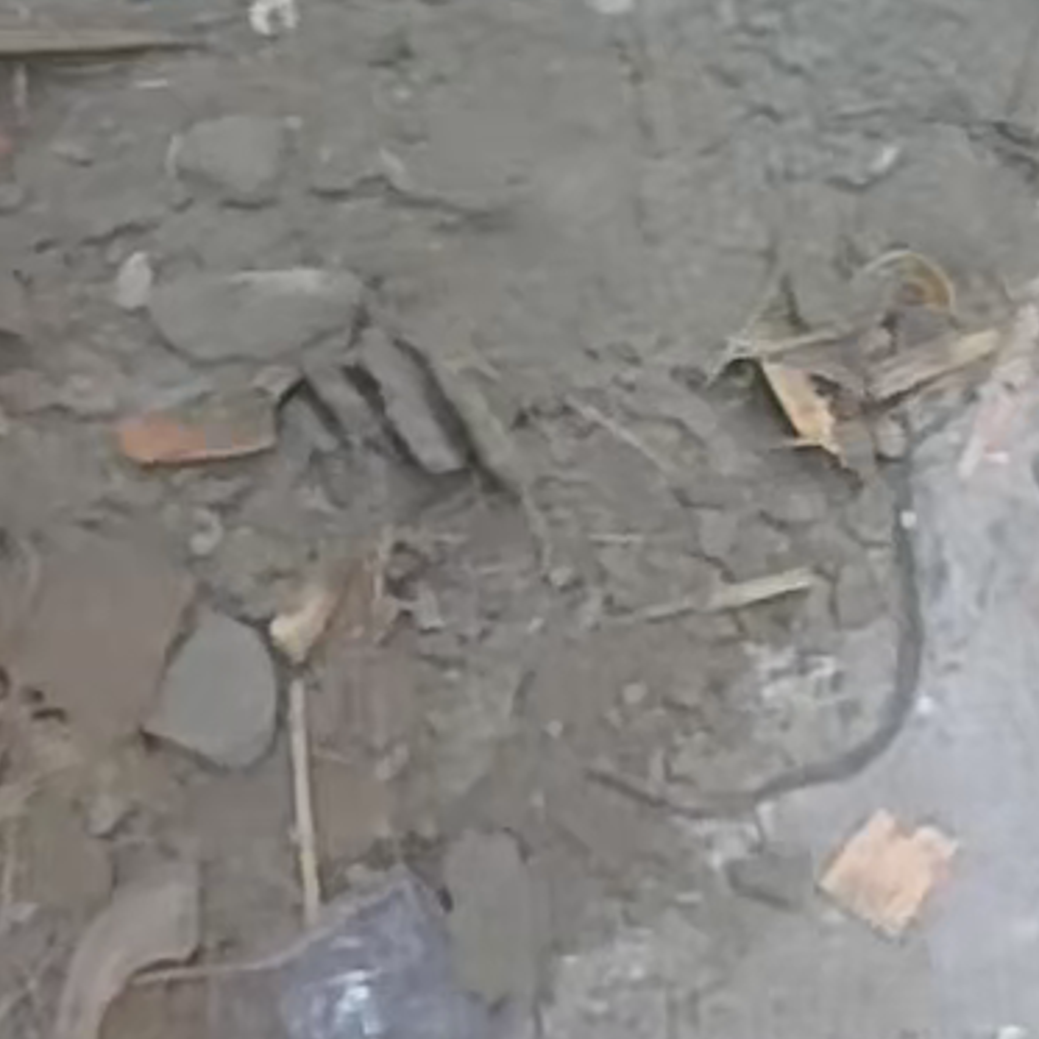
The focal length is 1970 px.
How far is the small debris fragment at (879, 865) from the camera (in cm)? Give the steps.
Edge pixels: (933, 826), (864, 925)
Real size ≈ 2.9 cm
Apparent size = sqrt((933 - 864)^2 + (925 - 826)^2) = 121 px
Distance from the camera = focal length * real size / apparent size = 1970 * 2.9 / 121 = 47.2 cm
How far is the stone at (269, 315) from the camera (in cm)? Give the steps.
Edge pixels: (148, 318), (364, 305)
Real size ≈ 4.7 cm
Apparent size = sqrt((364 - 148)^2 + (318 - 305)^2) = 216 px
Distance from the camera = focal length * real size / apparent size = 1970 * 4.7 / 216 = 42.9 cm
